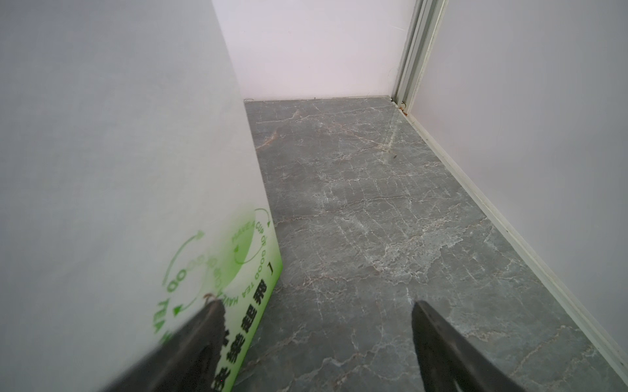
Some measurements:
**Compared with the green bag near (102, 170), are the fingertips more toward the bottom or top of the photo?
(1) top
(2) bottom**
2

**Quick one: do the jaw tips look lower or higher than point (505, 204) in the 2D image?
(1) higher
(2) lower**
2

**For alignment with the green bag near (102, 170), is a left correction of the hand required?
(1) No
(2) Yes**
2

